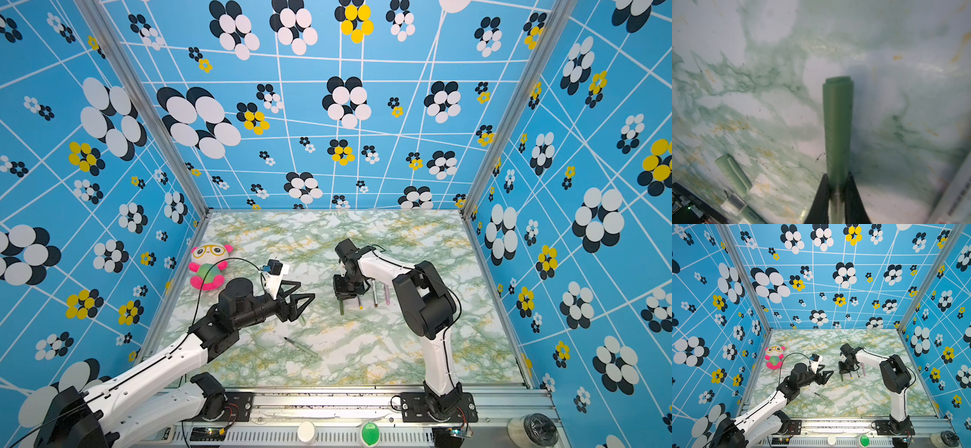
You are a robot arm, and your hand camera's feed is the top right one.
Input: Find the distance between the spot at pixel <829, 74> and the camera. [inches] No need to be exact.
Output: Roughly 3 in
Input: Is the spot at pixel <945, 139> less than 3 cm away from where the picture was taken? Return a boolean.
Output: False
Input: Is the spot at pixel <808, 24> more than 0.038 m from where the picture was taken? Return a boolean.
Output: True
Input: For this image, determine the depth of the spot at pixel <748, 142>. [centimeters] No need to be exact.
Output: Roughly 14 cm
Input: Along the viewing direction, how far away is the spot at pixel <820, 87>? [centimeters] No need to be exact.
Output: Roughly 8 cm
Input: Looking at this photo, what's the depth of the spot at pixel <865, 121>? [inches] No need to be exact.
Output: Roughly 3 in
